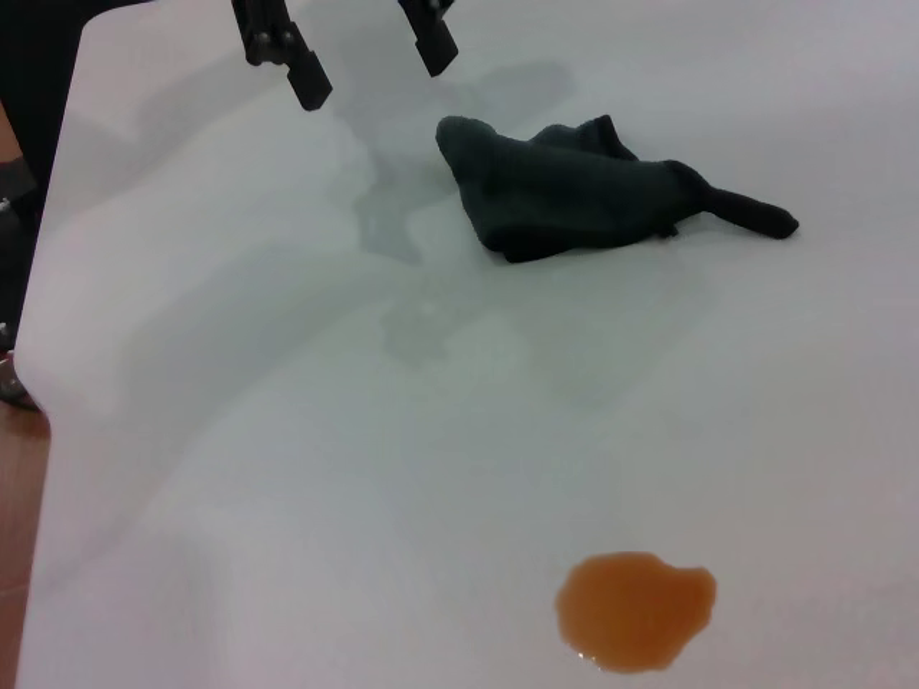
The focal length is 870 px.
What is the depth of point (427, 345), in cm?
39.6
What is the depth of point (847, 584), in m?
0.303
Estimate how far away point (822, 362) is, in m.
0.372
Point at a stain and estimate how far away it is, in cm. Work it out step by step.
Pixel: (629, 609)
Opposite edges: (557, 612), (710, 612)
Span in pixels = 710 - 557 = 153 px
Actual span ≈ 5.2 cm
Distance from the camera = focal length * actual span / span in pixels = 870 * 5.2 / 153 = 29.6 cm
